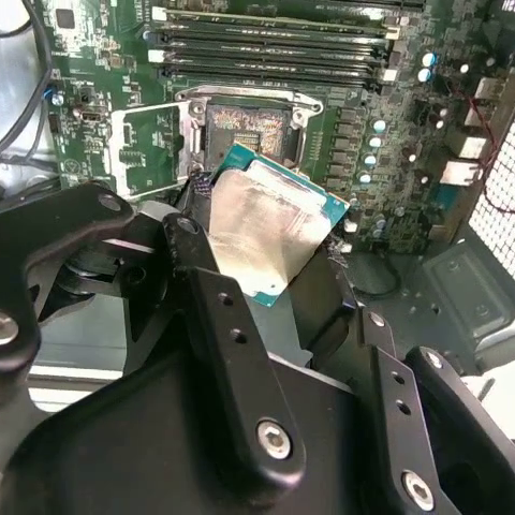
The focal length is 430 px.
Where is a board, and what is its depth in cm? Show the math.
Location: (148, 70)
Endpoints: (52, 126), (459, 126)
Span in pixels = 459 - 52 = 407 px
Physical span ≈ 28.8 cm
Distance = focal length × physical span / span in pixels = 430 × 28.8 / 407 = 30.4 cm
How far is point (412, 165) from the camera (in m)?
0.32
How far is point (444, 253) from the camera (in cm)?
30.7
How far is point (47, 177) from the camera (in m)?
0.35
